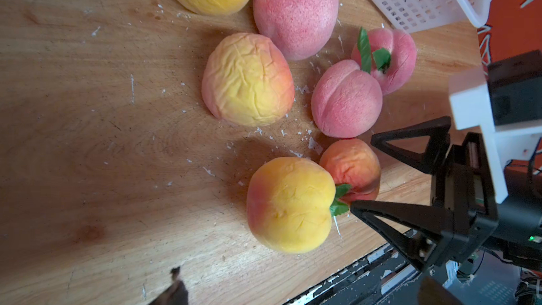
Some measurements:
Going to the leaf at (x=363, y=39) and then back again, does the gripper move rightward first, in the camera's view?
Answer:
yes
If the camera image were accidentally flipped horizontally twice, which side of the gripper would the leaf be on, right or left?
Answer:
right
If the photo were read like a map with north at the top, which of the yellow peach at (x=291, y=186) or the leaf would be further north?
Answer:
the leaf
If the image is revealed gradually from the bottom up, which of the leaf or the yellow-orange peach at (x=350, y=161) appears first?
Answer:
the yellow-orange peach
